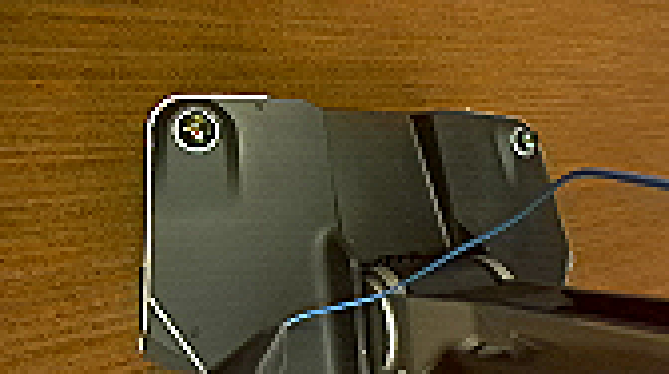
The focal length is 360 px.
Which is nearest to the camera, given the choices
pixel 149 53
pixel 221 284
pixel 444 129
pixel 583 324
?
pixel 583 324

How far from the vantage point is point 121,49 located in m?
0.704

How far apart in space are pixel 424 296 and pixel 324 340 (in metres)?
0.134

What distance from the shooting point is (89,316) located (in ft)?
2.033

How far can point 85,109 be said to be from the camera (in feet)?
2.185

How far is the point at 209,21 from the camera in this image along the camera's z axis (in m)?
0.778

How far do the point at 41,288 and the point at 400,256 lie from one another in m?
0.593

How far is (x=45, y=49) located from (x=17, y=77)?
0.069 m

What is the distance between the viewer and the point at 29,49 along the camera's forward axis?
2.132 ft

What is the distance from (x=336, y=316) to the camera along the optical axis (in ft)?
1.389

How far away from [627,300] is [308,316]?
300mm

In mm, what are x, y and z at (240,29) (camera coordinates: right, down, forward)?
(-207, -350, 802)

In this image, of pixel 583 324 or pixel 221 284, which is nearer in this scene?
pixel 583 324

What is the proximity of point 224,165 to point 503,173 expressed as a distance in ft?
1.484

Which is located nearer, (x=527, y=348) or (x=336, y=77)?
(x=527, y=348)

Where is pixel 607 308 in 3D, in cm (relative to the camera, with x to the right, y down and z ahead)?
(22.6, 10.1, 29.9)

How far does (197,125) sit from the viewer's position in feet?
1.420

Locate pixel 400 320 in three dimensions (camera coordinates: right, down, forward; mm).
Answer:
(68, 138, 373)

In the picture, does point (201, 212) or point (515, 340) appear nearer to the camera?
point (515, 340)

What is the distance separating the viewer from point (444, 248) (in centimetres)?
55.0

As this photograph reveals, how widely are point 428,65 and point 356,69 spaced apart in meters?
0.203

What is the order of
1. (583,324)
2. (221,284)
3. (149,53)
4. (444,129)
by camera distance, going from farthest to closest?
(149,53) → (444,129) → (221,284) → (583,324)

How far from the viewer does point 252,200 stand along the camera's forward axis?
44.9cm
